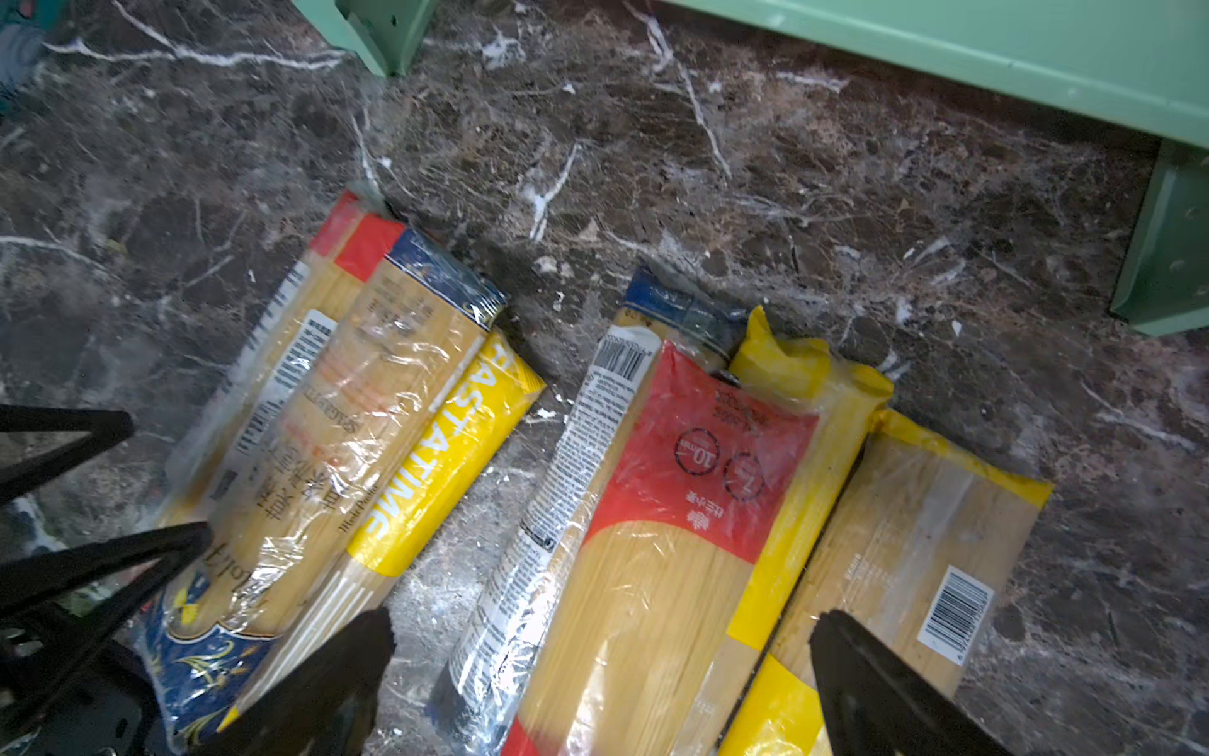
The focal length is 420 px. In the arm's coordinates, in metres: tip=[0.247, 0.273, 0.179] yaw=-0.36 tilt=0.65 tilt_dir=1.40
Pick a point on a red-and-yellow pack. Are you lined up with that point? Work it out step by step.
Red-and-yellow pack: at (660, 523)
Where the gripper would land, going straight down: (626, 547)
Gap right in the image ≈ 0.015 m
Gap up in the image ≈ 0.010 m
Image right, in the arm's axes = (cos(yaw), sin(yaw)) = (cos(-0.36), sin(-0.36)) = (0.936, -0.352)
Image up, in the arm's axes = (-sin(yaw), cos(yaw)) = (0.352, 0.936)
Move = gap right × image right + gap up × image up = 0.015 × (0.936, -0.352) + 0.010 × (0.352, 0.936) = (0.018, 0.004) m
Target = tip + move = (0.247, 0.273) + (0.018, 0.004) = (0.265, 0.277) m
Length of the move = √(0.018² + 0.004²) = 0.018 m
Lined up (within 0.02 m)? 0.018 < 0.02, so yes
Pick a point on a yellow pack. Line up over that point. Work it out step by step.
Yellow pack: at (917, 536)
Where the gripper would land, going straight down: (626, 547)
Gap right in the image ≈ 0.146 m
Gap up in the image ≈ 0.001 m
Image right, in the arm's axes = (cos(yaw), sin(yaw)) = (cos(-0.36), sin(-0.36)) = (0.936, -0.352)
Image up, in the arm's axes = (-sin(yaw), cos(yaw)) = (0.352, 0.936)
Move = gap right × image right + gap up × image up = 0.146 × (0.936, -0.352) + 0.001 × (0.352, 0.936) = (0.137, -0.050) m
Target = tip + move = (0.247, 0.273) + (0.137, -0.050) = (0.384, 0.223) m
Length of the move = √(0.137² + (-0.050)²) = 0.146 m
Lined up before the move (within 0.02 m)? 0.146 ≥ 0.02, so no
